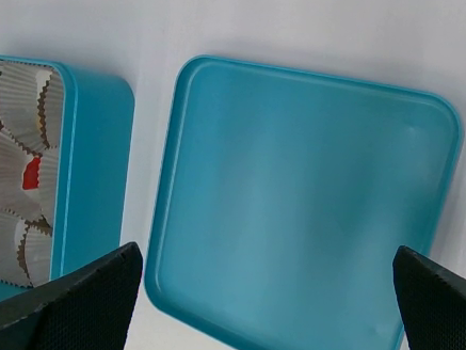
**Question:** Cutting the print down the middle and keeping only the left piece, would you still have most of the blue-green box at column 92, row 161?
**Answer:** yes

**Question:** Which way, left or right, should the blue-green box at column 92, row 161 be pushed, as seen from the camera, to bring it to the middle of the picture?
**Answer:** right

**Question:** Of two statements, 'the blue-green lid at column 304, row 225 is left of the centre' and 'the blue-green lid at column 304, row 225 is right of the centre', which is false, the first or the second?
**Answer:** the first

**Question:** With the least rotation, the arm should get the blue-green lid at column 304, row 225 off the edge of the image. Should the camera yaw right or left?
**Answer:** left

